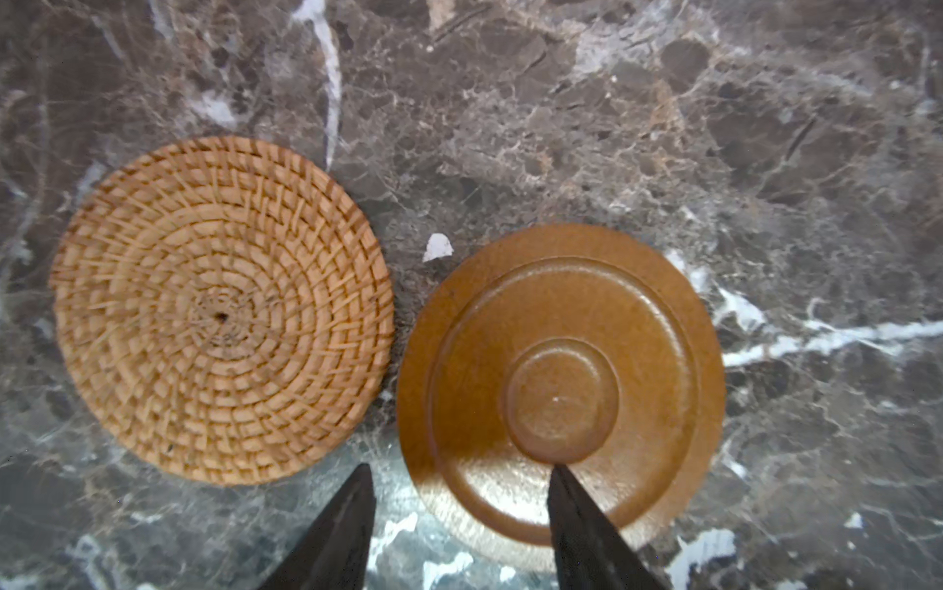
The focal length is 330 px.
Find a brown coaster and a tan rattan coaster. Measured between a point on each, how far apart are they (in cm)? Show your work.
Brown coaster: at (561, 363), depth ≈ 11.0 cm
Tan rattan coaster: at (221, 279), depth ≈ 10.6 cm
Gap in the image plane ≈ 11.3 cm
Depth gap = 11.0 − 10.6 = 0.4 cm
Straight-line distance = √(gap in the image plane² + depth gap²) = √(11.3² + 0.4²) = 11.3 cm
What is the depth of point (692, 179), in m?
0.115
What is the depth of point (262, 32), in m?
0.106
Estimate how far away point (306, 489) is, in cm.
11.8
